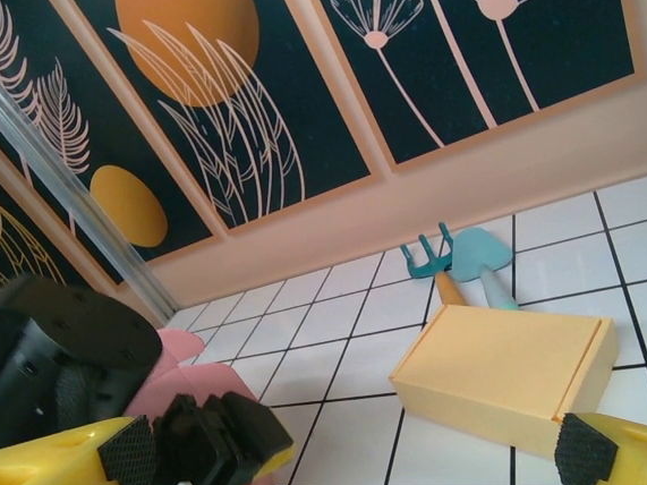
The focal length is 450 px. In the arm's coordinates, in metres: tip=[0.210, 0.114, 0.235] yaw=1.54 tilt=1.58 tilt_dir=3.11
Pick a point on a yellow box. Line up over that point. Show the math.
Yellow box: pixel (494, 374)
Going straight down, the gripper lands: below the picture
Error right in the picture ≈ 0.030 m
Error up in the picture ≈ 0.206 m
Picture right, in the arm's axes = (cos(yaw), sin(yaw)) = (cos(1.54), sin(1.54)) = (0.031, 1.000)
Picture up, in the arm's axes = (-sin(yaw), cos(yaw)) = (-1.000, 0.031)
Move = error right × picture right + error up × picture up = 0.030 × (0.031, 1.000) + 0.206 × (-1.000, 0.031) = (-0.205, 0.036) m
Target = tip + move = (0.210, 0.114) + (-0.205, 0.036) = (0.005, 0.150) m
Length of the move = √((-0.205)² + 0.036²) = 0.208 m
Lined up already (within 0.02 m)? 0.208 ≥ 0.02, so no
